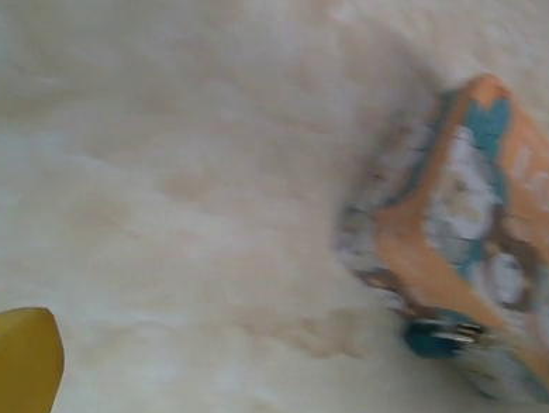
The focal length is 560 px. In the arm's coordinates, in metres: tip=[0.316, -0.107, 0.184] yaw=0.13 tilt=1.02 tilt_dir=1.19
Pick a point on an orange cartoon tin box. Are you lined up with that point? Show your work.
Orange cartoon tin box: at (480, 236)
Where the gripper would land if lowered straight down: (50, 351)
Offset right in the image ~ 0.179 m
Offset up in the image ~ 0.058 m
Image right, in the arm's axes = (cos(yaw), sin(yaw)) = (cos(0.13), sin(0.13)) = (0.992, 0.130)
Image up, in the arm's axes = (-sin(yaw), cos(yaw)) = (-0.130, 0.992)
Move = offset right * image right + offset up * image up = 0.179 * (0.992, 0.130) + 0.058 * (-0.130, 0.992) = (0.170, 0.081) m
Goal = tip + move = (0.316, -0.107) + (0.170, 0.081) = (0.486, -0.026) m
Length of the move = sqrt(0.170**2 + 0.081**2) = 0.188 m
Lined up (within 0.02 m)? 0.188 >= 0.02, so no
